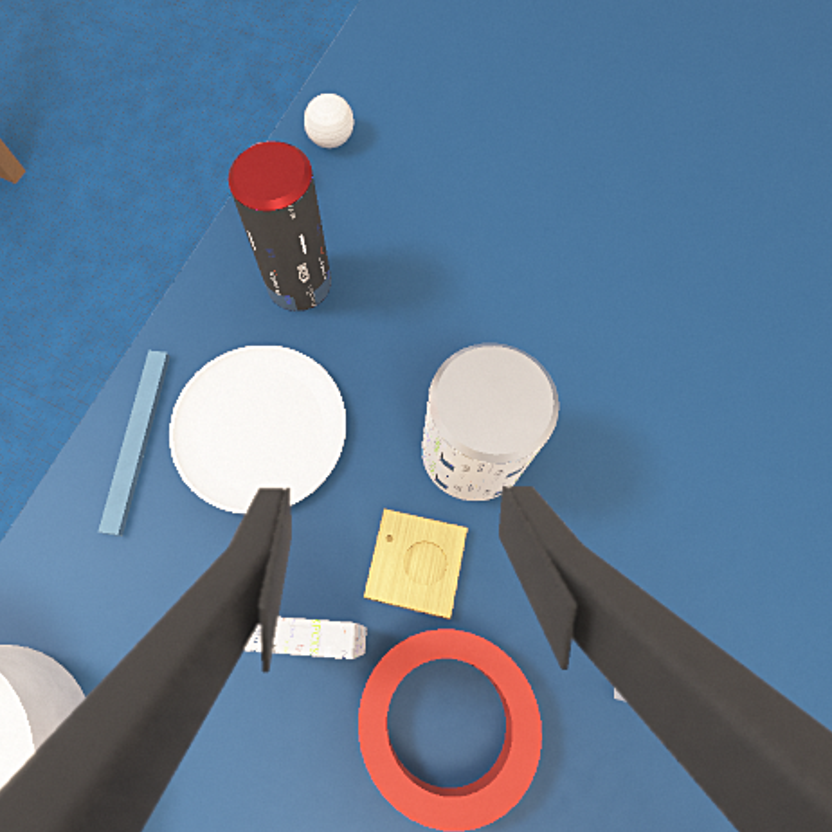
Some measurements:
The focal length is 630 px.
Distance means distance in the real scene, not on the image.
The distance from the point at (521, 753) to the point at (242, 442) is 27.6 centimeters.
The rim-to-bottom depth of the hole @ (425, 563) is 0.5 centimeters.
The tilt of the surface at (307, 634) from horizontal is 0 deg.
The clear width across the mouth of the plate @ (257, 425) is 12.7 centimeters.
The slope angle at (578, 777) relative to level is 0 deg.
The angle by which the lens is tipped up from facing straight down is 20 deg.
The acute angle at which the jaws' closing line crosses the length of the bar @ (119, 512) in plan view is 81 deg.
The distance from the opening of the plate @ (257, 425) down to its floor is 0.7 centimeters.
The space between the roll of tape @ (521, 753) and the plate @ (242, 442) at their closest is 11.7 centimeters.
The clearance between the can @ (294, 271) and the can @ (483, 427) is 13.3 centimeters.
